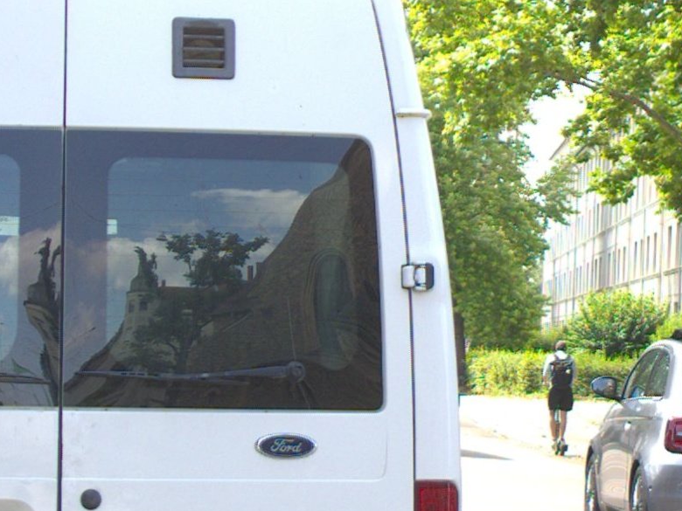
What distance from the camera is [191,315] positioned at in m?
9.32

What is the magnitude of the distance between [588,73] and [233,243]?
5225 centimetres

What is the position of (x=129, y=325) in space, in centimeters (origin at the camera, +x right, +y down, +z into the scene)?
(-66, 22, 933)

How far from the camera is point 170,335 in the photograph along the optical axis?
9.32 m

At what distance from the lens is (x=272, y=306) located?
9408mm

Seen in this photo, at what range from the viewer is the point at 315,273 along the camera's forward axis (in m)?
9.32

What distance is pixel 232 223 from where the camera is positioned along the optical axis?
9.34m

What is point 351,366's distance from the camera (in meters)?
7.67

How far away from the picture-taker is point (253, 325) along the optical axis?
370 inches

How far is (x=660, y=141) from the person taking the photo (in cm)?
6742

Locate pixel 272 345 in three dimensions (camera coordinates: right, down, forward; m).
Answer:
(-0.21, 0.28, 9.39)

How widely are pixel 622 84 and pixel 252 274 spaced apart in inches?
2056

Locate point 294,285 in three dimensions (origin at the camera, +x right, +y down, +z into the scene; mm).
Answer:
(-145, 91, 9325)

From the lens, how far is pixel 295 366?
9.27 m
